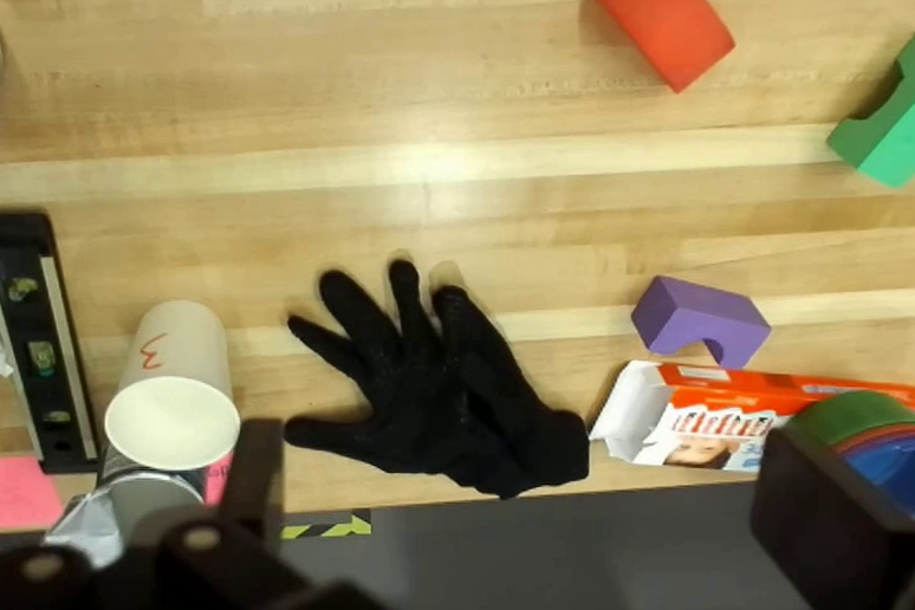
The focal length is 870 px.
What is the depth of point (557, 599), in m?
2.728
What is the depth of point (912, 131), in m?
0.492
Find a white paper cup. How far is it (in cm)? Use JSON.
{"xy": [183, 349], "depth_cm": 51.6}
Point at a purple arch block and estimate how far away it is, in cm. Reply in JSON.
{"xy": [701, 315], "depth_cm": 56.9}
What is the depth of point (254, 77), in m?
0.477
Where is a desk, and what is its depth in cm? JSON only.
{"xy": [317, 194], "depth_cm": 52.7}
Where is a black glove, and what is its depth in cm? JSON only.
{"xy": [423, 395], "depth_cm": 59.4}
